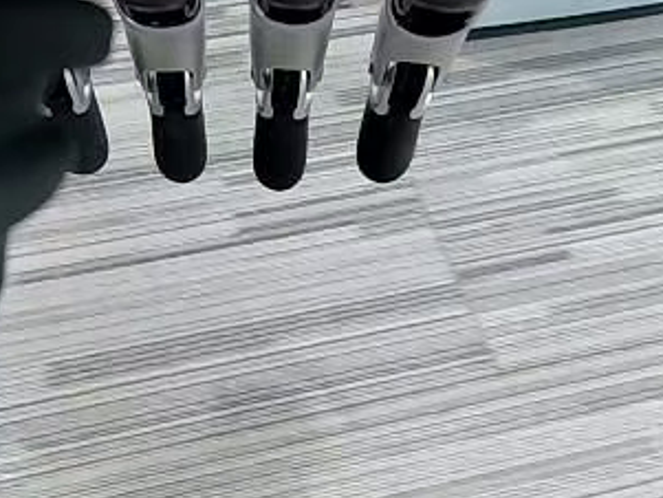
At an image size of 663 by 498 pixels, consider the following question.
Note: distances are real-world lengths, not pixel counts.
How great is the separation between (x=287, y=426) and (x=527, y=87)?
558 mm

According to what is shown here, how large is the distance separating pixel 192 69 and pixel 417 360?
0.564 meters

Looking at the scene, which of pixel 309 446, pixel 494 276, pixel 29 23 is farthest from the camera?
pixel 494 276

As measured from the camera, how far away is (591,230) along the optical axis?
813mm

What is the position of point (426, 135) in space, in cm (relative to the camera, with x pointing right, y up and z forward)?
(10.9, 13.2, 87.1)

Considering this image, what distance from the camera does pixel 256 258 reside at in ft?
2.398

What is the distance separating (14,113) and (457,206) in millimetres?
770

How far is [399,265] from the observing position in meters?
0.751

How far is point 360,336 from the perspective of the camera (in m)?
0.692

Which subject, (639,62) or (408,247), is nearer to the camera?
(408,247)

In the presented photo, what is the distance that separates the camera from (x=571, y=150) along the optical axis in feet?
2.901

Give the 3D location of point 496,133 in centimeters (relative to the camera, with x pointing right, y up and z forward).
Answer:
(19.2, 13.5, 88.9)

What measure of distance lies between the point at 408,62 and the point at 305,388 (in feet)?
1.748

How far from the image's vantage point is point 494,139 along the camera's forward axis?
0.881 meters

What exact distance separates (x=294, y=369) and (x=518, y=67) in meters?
0.532

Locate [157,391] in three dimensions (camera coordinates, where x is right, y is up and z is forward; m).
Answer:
(-0.163, -0.133, 0.632)

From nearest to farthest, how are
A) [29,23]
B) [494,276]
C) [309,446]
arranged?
[29,23] → [309,446] → [494,276]

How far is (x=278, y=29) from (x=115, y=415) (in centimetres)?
54.6

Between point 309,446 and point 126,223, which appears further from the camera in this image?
point 126,223

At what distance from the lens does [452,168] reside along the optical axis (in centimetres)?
84.5

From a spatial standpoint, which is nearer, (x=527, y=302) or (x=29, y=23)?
(x=29, y=23)

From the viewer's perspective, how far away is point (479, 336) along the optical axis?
71.0 centimetres

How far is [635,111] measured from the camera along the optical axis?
36.97 inches
